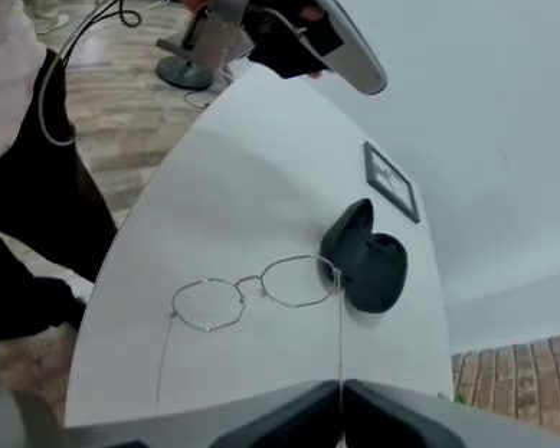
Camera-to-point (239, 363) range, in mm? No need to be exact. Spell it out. One hundred sixty-two millimetres
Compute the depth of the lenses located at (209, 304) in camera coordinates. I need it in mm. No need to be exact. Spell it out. One hundred seventy-eight millimetres
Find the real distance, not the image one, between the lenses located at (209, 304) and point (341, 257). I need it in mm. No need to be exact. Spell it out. One hundred sixty-five millimetres
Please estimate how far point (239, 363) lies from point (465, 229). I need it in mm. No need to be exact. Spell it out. Eight hundred twenty-three millimetres
